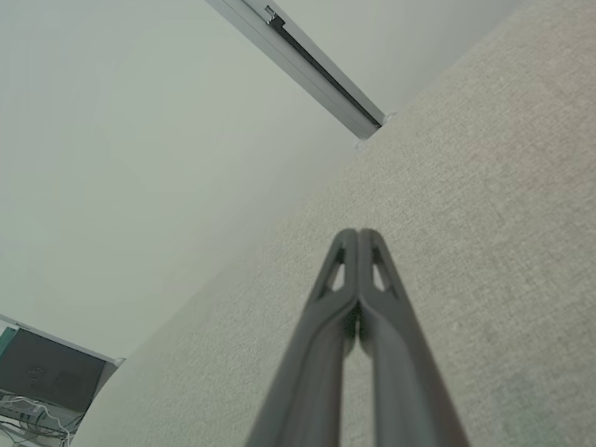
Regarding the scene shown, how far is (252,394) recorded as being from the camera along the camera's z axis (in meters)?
0.28

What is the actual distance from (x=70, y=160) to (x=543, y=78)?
2.647 feet

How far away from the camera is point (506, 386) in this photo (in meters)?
0.14

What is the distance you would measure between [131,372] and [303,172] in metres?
0.43

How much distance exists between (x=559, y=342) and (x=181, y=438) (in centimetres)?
30.6

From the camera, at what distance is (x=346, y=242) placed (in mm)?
95

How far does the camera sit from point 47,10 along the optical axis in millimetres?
628

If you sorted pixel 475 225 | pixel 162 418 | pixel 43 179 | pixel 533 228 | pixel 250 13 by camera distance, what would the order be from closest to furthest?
pixel 533 228
pixel 475 225
pixel 162 418
pixel 250 13
pixel 43 179

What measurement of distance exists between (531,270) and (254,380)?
8.27 inches

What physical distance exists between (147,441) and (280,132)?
51.1 cm

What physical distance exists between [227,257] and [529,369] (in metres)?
0.82

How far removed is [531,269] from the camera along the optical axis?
0.16 meters

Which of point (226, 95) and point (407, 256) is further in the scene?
point (226, 95)

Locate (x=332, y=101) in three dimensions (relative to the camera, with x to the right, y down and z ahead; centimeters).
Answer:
(6.1, -21.6, 67.9)

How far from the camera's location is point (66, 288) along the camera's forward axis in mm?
1003

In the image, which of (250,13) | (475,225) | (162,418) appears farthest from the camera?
(250,13)

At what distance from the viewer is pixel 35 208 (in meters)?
0.86

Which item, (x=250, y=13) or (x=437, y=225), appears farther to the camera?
(x=250, y=13)

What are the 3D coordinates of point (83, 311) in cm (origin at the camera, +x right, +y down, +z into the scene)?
(-53.0, 21.9, 105.8)

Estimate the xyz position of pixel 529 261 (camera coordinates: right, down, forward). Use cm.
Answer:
(10.5, 1.7, 16.2)

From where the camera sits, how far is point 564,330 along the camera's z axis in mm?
135

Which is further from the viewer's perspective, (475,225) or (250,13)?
(250,13)

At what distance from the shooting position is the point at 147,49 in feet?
2.14
